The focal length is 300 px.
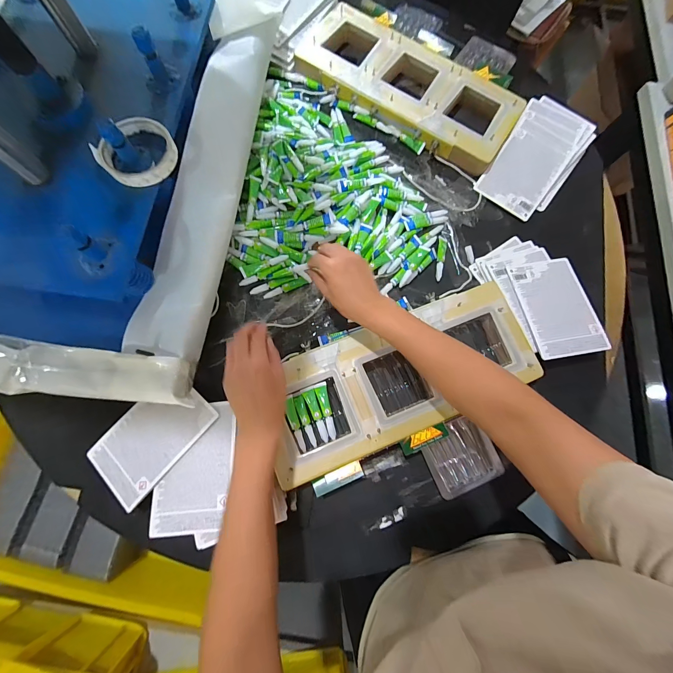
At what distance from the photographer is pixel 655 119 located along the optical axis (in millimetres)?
629

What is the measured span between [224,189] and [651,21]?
1083 millimetres

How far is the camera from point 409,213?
542mm

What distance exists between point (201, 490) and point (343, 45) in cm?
87.0

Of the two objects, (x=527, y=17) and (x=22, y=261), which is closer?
(x=22, y=261)

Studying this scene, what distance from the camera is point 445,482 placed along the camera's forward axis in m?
0.448

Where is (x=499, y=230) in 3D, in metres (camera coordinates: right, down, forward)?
(0.298, -0.193, 0.556)

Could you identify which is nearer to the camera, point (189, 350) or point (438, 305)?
point (189, 350)

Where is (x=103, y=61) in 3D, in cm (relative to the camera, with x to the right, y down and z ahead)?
(-31.4, -37.1, 41.0)

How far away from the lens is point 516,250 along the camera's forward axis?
21.43 inches

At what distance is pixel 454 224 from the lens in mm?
555

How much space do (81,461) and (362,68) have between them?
81.3 centimetres

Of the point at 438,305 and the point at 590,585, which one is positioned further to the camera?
the point at 438,305

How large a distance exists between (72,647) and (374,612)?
492mm

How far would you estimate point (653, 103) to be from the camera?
639 mm

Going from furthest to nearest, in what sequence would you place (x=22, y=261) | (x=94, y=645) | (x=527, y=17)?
(x=527, y=17) → (x=94, y=645) → (x=22, y=261)

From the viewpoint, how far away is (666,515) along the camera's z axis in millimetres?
199

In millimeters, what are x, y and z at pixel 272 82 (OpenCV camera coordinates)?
(-121, -484, 578)

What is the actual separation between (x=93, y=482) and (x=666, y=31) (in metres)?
1.432

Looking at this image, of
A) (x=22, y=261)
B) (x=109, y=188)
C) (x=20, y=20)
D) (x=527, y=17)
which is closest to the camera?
(x=22, y=261)

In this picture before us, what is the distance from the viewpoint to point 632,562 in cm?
19.6

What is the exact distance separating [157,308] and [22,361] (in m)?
0.181

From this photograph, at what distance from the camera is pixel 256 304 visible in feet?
1.666
